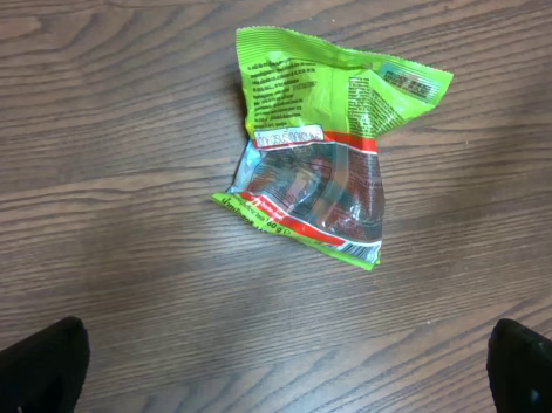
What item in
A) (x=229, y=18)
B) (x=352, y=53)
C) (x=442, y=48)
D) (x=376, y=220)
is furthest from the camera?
(x=442, y=48)

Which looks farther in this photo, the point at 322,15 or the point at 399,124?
the point at 322,15

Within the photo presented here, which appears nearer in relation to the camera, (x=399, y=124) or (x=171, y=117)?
(x=399, y=124)

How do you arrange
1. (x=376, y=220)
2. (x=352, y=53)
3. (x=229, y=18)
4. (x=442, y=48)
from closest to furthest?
(x=352, y=53) < (x=376, y=220) < (x=229, y=18) < (x=442, y=48)

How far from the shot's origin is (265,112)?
26.9cm

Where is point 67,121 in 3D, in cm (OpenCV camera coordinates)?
(-14.9, -6.1, 27.4)

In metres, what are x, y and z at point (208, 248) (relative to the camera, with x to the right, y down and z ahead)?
(-0.051, 0.032, 0.287)

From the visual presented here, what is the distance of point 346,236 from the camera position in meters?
0.267

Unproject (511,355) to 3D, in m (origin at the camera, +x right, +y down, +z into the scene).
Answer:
(0.049, 0.031, 0.078)

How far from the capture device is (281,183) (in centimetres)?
27.0

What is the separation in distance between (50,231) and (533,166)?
0.399m

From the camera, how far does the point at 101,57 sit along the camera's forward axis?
279 mm

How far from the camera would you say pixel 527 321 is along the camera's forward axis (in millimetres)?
329

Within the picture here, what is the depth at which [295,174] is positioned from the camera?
0.277m

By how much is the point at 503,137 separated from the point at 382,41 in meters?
0.137

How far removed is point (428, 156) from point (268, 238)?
0.498ft

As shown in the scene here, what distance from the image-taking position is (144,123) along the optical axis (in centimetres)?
28.3

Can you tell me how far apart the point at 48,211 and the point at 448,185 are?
312mm

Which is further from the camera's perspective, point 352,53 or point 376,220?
point 376,220

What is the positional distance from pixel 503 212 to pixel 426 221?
0.075 metres

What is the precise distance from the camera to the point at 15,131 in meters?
0.269

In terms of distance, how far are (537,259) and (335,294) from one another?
0.622 ft

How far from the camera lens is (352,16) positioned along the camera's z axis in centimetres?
31.1
